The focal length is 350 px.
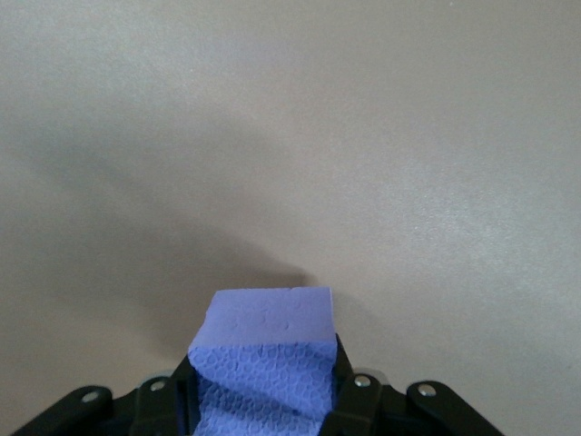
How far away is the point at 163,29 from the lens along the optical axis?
18.8 cm

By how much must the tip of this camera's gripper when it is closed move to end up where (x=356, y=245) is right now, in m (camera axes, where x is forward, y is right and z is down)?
(0.036, 0.047, -0.045)

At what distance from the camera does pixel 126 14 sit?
188 mm

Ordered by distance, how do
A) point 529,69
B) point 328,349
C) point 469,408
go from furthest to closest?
point 529,69 → point 328,349 → point 469,408

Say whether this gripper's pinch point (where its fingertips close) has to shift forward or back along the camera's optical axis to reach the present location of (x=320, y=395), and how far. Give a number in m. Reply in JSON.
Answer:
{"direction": "back", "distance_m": 0.034}

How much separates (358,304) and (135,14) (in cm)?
20.2

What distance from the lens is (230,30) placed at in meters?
0.19

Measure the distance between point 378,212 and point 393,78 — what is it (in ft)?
0.24

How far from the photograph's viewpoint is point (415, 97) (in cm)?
19.0

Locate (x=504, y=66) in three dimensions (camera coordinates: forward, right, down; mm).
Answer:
(187, 114, -82)

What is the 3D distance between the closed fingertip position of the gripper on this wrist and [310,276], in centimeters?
5.1

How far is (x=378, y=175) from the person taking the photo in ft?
0.64

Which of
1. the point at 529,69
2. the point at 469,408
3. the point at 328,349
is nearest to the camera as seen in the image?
the point at 469,408

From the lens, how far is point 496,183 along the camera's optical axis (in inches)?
7.64

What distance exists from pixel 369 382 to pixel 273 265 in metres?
0.10

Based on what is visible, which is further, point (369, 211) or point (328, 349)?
point (369, 211)

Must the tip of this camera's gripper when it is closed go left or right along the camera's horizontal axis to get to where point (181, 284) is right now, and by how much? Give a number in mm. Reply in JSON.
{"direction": "left", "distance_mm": 54}

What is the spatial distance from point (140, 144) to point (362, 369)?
0.589 feet

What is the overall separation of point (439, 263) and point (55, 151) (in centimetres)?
22.7

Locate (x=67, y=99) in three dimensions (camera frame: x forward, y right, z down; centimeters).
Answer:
(19.3, -12.5, -6.7)

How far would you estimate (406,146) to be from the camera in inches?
7.59

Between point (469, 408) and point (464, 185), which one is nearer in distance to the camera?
point (469, 408)

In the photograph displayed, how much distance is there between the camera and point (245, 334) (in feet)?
0.45

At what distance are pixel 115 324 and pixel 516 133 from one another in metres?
0.25

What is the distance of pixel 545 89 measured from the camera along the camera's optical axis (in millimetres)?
188

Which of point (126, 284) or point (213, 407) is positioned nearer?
point (213, 407)

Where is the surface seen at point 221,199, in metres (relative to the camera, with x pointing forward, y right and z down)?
(0.198, -0.040, -0.011)
